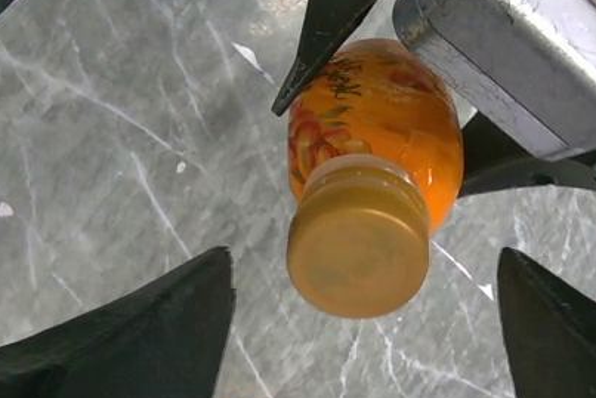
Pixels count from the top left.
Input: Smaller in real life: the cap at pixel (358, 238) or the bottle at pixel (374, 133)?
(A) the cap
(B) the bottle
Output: (A)
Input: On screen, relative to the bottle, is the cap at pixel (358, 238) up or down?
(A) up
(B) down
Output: (B)
